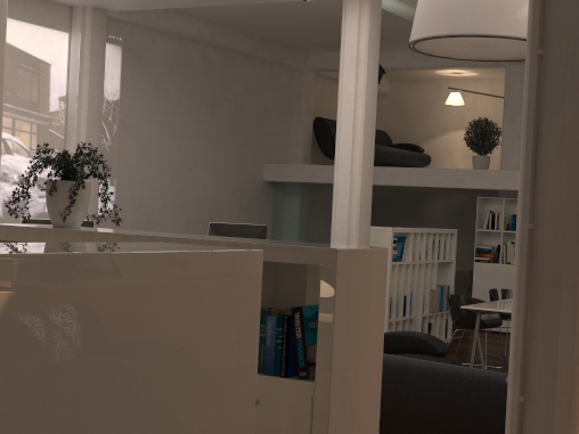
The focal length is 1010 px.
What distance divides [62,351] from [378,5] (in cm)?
1085

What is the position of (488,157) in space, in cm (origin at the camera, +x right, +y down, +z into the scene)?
(391, -117, 1964)

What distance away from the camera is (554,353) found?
211 inches

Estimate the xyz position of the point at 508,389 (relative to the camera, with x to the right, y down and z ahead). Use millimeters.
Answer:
(1218, 957, 5525)

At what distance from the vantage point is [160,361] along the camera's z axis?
12.0ft

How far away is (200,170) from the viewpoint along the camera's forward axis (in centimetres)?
1875

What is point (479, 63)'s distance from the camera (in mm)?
19065

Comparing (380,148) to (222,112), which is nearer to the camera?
(222,112)

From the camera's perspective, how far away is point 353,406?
494cm

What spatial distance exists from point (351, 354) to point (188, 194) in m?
13.8

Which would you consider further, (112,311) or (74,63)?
(74,63)

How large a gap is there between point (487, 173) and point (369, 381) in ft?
43.9

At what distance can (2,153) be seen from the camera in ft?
48.7

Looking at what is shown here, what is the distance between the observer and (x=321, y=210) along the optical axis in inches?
797

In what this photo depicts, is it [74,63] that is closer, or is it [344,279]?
[344,279]

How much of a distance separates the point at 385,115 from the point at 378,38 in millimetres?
11094

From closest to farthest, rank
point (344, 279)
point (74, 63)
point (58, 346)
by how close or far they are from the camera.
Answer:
1. point (58, 346)
2. point (344, 279)
3. point (74, 63)

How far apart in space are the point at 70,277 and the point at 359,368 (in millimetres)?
2079

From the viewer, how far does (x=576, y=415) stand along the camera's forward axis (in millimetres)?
5324

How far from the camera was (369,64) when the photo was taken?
523 inches

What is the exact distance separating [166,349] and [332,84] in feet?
63.7

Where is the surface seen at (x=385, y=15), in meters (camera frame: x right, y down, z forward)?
(1.58, -3.29, 16.48)

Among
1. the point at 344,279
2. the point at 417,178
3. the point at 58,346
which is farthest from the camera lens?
the point at 417,178
